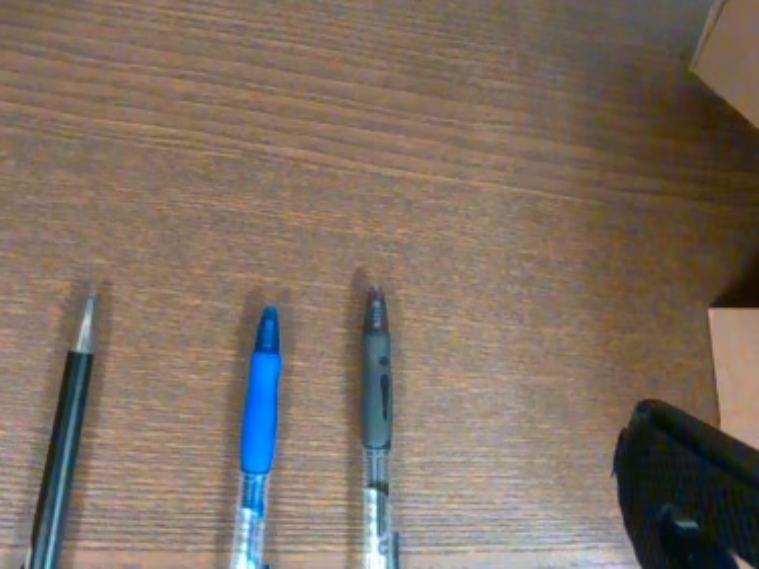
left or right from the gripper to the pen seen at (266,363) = left
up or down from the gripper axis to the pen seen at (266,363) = down
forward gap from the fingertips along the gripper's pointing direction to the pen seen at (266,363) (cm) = 11.3
